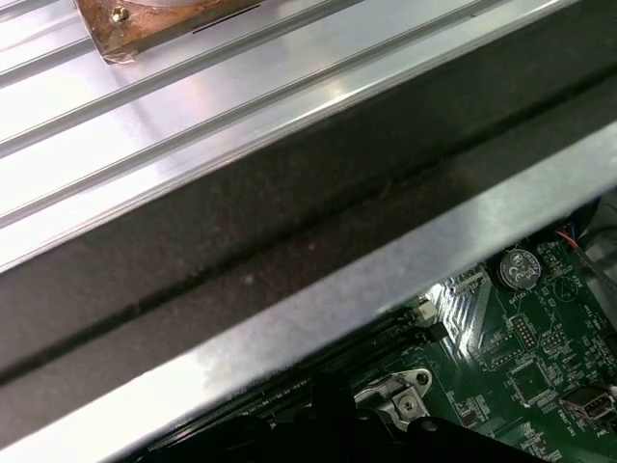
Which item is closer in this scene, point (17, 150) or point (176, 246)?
point (176, 246)

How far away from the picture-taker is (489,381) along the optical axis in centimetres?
17.6

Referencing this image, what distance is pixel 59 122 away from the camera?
0.683ft

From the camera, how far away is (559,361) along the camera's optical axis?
7.03 inches

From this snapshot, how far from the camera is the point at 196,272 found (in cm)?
3.3

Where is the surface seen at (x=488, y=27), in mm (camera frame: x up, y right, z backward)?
(127, 109, -230)

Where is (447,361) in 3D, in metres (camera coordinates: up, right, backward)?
(-0.058, 0.065, -0.177)

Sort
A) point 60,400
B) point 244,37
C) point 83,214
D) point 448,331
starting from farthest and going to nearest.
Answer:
point 244,37 → point 83,214 → point 448,331 → point 60,400

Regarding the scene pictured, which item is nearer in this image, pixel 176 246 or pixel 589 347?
pixel 176 246

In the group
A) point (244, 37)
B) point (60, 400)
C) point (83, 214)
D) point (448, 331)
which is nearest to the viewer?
point (60, 400)

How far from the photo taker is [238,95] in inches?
8.48

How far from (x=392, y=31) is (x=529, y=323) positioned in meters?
0.179

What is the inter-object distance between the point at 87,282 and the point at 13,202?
0.218m

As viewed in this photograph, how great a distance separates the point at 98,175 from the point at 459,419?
218mm

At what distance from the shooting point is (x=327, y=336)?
0.033 metres

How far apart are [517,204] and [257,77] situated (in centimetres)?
20.8

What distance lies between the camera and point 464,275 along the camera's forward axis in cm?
18.4

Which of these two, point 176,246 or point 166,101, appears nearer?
point 176,246

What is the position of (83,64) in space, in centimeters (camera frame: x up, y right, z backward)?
(9.8, -12.9, -21.5)

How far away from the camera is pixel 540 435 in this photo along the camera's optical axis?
17.2 centimetres

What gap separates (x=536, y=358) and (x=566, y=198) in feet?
0.576

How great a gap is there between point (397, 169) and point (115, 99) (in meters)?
0.223

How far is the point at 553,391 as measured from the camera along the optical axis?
0.176 meters
